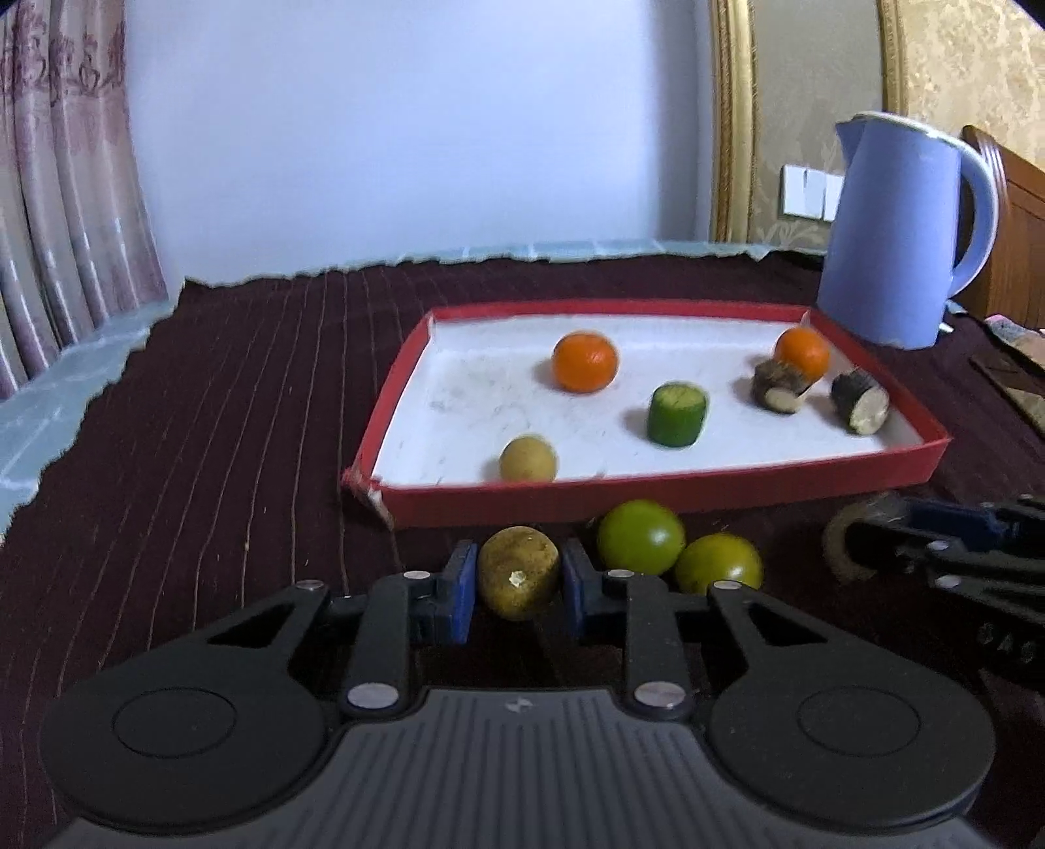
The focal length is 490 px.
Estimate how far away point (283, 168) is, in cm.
79.2
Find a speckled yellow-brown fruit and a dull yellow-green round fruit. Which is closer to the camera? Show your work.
Speckled yellow-brown fruit: pixel (516, 564), depth: about 13.2 cm
Dull yellow-green round fruit: pixel (528, 458), depth: about 22.5 cm
Compare the depths: 13.2 < 22.5
Answer: speckled yellow-brown fruit
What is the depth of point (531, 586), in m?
0.129
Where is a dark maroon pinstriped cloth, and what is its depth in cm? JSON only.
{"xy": [194, 496], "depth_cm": 24.4}
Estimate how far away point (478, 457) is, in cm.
26.4
